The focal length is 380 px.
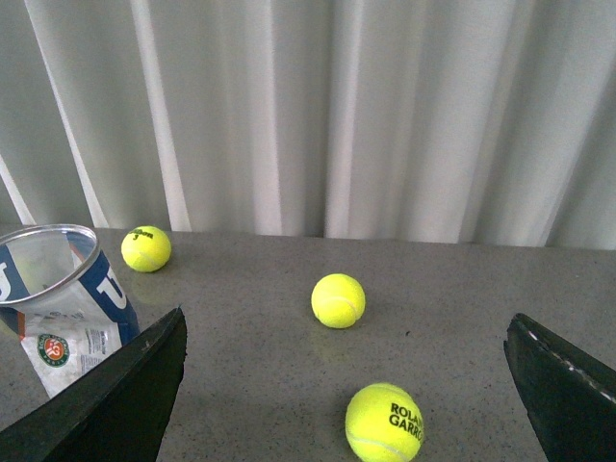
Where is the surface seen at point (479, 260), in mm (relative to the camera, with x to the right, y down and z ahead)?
(288, 41, 641)

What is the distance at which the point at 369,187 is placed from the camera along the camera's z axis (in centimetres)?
64.7

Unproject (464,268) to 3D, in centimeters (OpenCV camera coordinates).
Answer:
(25.3, 5.3, 62.0)

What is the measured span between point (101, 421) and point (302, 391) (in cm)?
36.8

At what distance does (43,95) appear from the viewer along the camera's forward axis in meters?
0.594

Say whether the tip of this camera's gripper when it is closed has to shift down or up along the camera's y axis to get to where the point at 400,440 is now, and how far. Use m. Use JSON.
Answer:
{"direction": "down", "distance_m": 0.140}

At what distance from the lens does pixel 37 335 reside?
0.862 ft

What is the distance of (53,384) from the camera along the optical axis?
280 millimetres

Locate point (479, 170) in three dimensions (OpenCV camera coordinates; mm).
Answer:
(286, -108, 637)

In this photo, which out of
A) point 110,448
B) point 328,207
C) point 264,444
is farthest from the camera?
point 328,207

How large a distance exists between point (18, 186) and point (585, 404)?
0.812 metres

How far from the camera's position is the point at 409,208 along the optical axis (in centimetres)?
69.0

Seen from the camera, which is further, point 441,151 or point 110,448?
point 441,151

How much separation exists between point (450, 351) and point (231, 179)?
0.452 metres

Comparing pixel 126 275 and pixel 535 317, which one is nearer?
pixel 535 317

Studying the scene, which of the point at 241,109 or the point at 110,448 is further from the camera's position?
the point at 241,109

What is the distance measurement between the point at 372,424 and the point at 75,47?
2.003 ft

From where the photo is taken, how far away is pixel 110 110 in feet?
1.981

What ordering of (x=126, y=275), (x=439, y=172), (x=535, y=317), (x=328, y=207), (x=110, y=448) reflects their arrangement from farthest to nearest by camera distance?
(x=328, y=207)
(x=439, y=172)
(x=126, y=275)
(x=535, y=317)
(x=110, y=448)

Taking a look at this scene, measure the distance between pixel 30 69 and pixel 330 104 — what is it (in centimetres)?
46.0

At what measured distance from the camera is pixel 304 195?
67.4 centimetres

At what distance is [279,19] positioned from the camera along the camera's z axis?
49.9 centimetres

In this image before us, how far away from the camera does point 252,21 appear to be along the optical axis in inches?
20.28

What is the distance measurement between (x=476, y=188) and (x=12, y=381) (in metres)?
0.703

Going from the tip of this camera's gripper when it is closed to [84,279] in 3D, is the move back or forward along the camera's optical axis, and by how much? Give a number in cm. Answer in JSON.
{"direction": "forward", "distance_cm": 14.7}

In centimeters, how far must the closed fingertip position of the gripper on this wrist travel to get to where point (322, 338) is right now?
39.1

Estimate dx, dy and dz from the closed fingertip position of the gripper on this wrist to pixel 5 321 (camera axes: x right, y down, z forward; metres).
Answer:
(-0.207, 0.034, 0.150)
